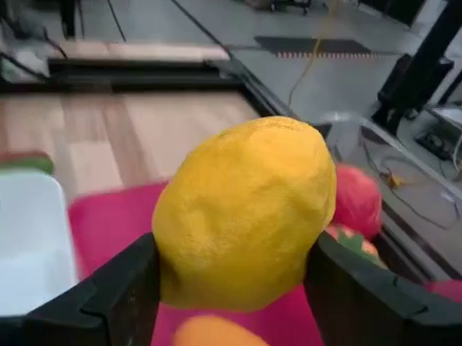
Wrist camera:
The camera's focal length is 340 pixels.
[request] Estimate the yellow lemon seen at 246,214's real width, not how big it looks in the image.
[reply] Best guess: 5.1 cm.
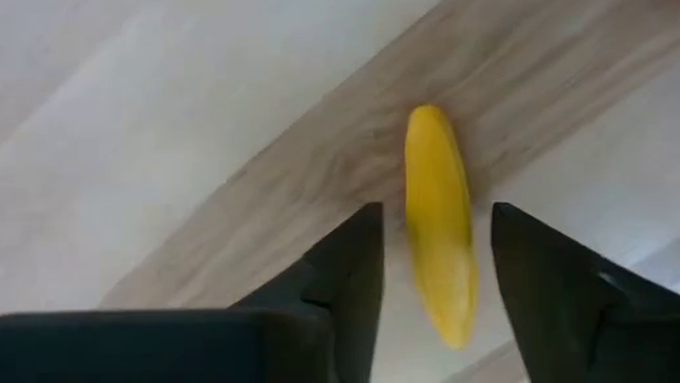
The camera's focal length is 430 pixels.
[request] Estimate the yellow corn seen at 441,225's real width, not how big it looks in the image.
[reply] Best guess: 1.6 cm.
